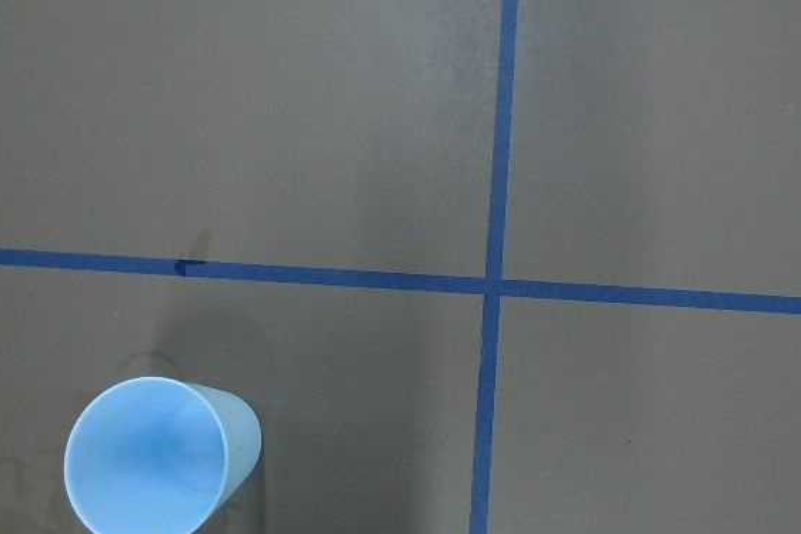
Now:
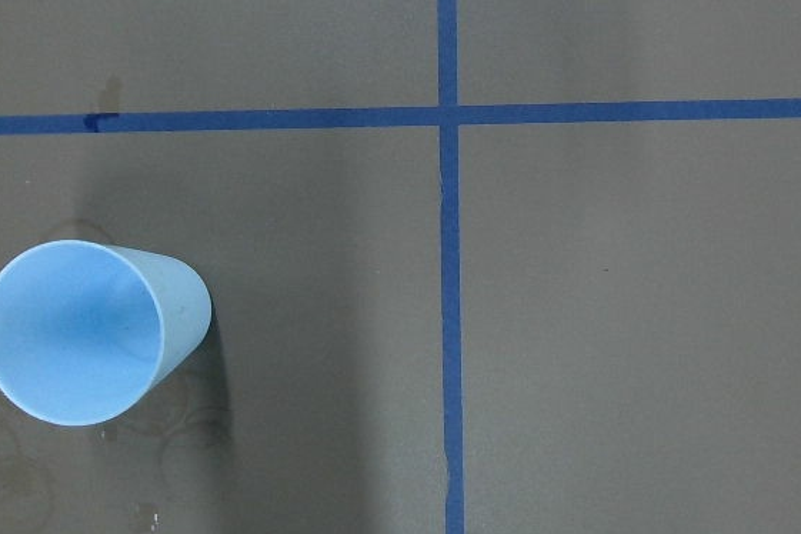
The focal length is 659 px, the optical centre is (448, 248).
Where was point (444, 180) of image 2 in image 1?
[485, 344]
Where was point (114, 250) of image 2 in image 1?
[193, 388]
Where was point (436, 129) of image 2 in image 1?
[481, 297]
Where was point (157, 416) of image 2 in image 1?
out of view
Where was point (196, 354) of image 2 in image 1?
[242, 488]
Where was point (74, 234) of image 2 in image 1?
[151, 366]
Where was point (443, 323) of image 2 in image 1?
[473, 479]
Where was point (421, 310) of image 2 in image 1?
[454, 464]
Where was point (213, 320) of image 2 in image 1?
[261, 456]
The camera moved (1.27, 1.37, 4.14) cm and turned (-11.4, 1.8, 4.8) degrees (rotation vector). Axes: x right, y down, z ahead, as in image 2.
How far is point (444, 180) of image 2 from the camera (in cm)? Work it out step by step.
Match in image 1: (485, 344)
Lens distortion: small
Corrected for the turn = (485, 344) rotated by (11.4, -1.8, -4.8) degrees = (466, 210)
Parallax in y = 210 - 180 = 30 px
Pixels from centre = 210 - 248 = -38 px
Depth = (focal length * move down - pixels from centre * move ahead) / parallax = (659 * 1.37 - (-38) * 4.14) / 30 = (902.83 - (-157.32)) / 30 = 1060.15 / 30 = 35.3 cm
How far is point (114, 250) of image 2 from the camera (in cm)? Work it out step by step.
Match in image 1: (193, 388)
Lens distortion: small
Corrected for the turn = (193, 388) rotated by (11.4, -1.8, -4.8) degrees = (183, 277)
Parallax in x = 183 - 114 = 69 px
Pixels from centre = 183 - 448 = -265 px
Depth = (focal length * move right - pixels from centre * move ahead) / parallax = (659 * 1.27 - (-265) * 4.14) / 69 = (836.93 - (-1097.1)) / 69 = 1934.03 / 69 = 28.0 cm
